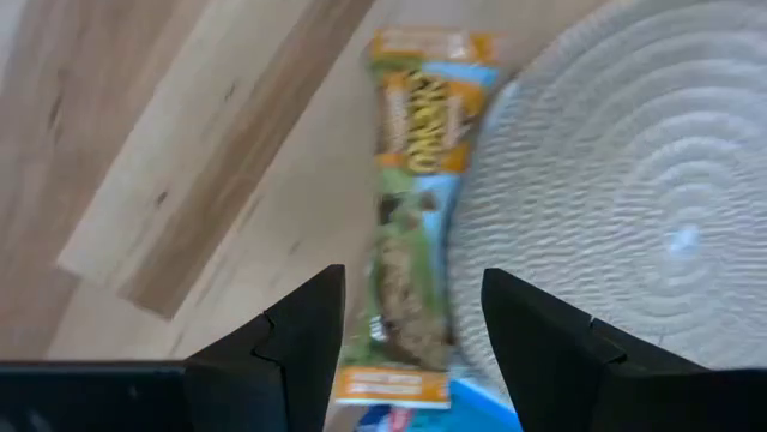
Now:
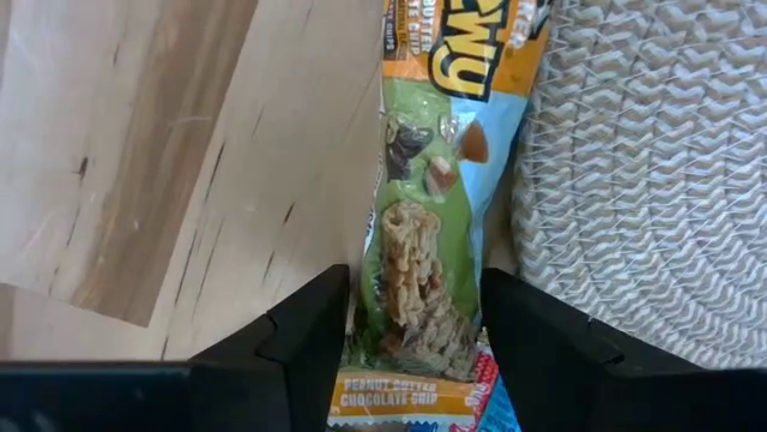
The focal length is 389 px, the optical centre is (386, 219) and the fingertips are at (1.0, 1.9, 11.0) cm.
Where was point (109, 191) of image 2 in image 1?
[173, 215]
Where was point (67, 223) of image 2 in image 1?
[137, 234]
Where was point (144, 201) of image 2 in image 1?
[196, 226]
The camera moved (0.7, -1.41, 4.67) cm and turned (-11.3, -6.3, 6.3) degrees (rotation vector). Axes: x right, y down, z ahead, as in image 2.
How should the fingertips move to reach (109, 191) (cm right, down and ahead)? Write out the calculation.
In image 1: (173, 215)
Lens distortion: small
With the camera's turn undone = (173, 215) rotated by (11.3, 6.3, -6.3) degrees = (220, 160)
Disparity in x = 220 - 109 = 111 px
Pixels from centre = 220 - 386 = -166 px
Depth = (focal length × move right - pixels from centre × move ahead) / disparity = (389 × 0.7 - (-166) × 4.67) / 111 = (272.3 - (-775.22)) / 111 = 1047.52 / 111 = 9.4 cm
Right of the camera = (x - centre x) × depth / focal length = (109 - 386) × 9.4 / 389 = -6.7 cm
Down from the camera = (y - centre y) × depth / focal length = (191 - 219) × 9.4 / 389 = -0.7 cm
Offset = (right, down, depth) - fingertips = (-6.7, -0.7, 9.4) - (1.0, 1.9, 11.0) = (-7.7, -2.6, -1.6) cm
If I closed now, would that point be between the fingertips? no
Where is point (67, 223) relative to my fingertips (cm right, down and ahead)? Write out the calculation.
In image 1: (137, 234)
Lens distortion: small
With the camera's turn undone = (137, 234) rotated by (11.3, 6.3, -6.3) degrees = (191, 182)
Disparity in x = 191 - 67 = 124 px
Pixels from centre = 191 - 386 = -195 px
Depth = (focal length × move right - pixels from centre × move ahead) / disparity = (389 × 0.7 - (-195) × 4.67) / 124 = (272.3 - (-910.65)) / 124 = 1182.95 / 124 = 9.5 cm
Right of the camera = (x - centre x) × depth / focal length = (67 - 386) × 9.5 / 389 = -7.8 cm
Down from the camera = (y - centre y) × depth / focal length = (223 - 219) × 9.5 / 389 = 0.1 cm
Offset = (right, down, depth) - fingertips = (-7.8, 0.1, 9.5) - (1.0, 1.9, 11.0) = (-8.8, -1.8, -1.5) cm
If I closed now, would that point be between the fingertips? no
